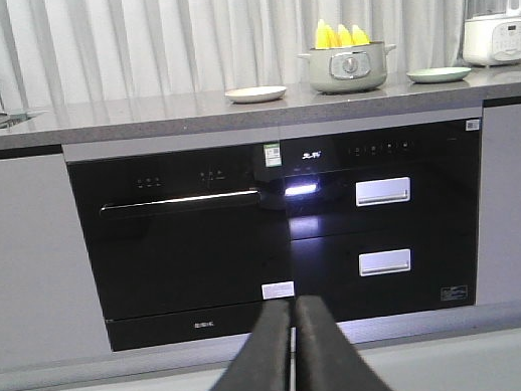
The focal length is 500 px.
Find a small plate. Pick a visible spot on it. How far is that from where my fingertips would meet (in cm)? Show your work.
Where the fingertips would meet: at (290, 334), depth ≈ 12.0 cm
Small plate: at (265, 92), depth ≈ 147.7 cm
Forward = object depth - fingertip depth = 147.7 - 12.0 = 135.7 cm
Right of the fingertips ≈ -7.3 cm
Down from the fingertips ≈ -37.4 cm
Distance = √(forward² + right² + down²) = √(135.7² + (-7.3)² + (-37.4)²) = 140.9 cm
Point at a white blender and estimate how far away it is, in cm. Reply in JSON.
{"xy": [497, 26], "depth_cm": 175.4}
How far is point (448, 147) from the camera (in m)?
1.459
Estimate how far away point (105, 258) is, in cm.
146.7
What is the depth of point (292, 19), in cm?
188.9
